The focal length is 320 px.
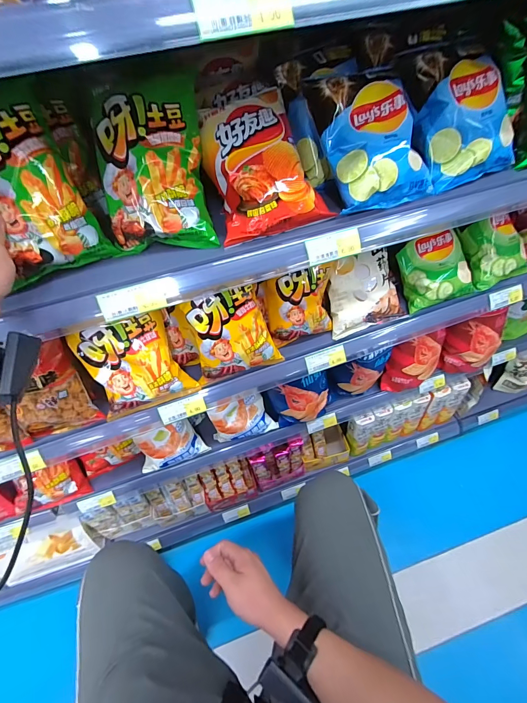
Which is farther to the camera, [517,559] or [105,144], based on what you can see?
[517,559]

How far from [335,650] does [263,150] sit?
66.0 centimetres

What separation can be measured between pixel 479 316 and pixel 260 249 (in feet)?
1.944

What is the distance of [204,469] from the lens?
3.071 feet

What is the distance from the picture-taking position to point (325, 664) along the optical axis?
40.5cm

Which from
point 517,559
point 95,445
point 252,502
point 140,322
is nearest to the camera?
point 140,322

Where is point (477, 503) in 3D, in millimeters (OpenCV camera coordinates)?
(1035, 736, 1549)

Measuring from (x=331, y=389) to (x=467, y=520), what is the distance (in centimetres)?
128.8

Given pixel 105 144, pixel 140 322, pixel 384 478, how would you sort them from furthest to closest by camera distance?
pixel 384 478, pixel 140 322, pixel 105 144

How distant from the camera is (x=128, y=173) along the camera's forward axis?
414mm

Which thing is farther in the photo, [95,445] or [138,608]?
[95,445]

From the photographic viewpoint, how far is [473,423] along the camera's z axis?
1.161m

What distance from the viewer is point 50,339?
49.2 centimetres

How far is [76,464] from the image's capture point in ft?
2.518

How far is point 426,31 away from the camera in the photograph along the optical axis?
0.482 m

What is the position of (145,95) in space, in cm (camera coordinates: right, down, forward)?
(-14.6, -31.8, 39.7)

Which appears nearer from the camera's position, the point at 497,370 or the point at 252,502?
the point at 252,502

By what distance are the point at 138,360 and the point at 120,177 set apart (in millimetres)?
264

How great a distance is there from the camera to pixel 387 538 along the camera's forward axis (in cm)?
160.1

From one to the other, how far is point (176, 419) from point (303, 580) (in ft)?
1.147

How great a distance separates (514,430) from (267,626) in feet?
4.409

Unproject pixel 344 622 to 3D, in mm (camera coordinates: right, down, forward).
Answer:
(119, 397, 469)

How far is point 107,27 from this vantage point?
0.842ft
